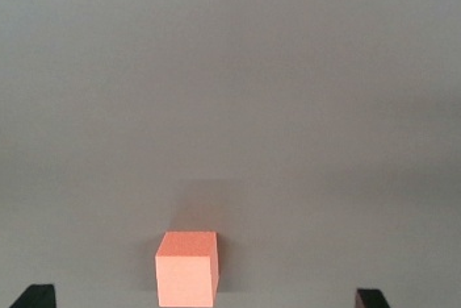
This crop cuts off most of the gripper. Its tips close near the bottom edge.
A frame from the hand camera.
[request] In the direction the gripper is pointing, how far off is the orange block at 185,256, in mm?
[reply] Around 379 millimetres.
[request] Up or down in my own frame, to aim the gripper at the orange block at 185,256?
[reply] Down.
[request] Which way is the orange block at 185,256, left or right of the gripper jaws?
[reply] Left.
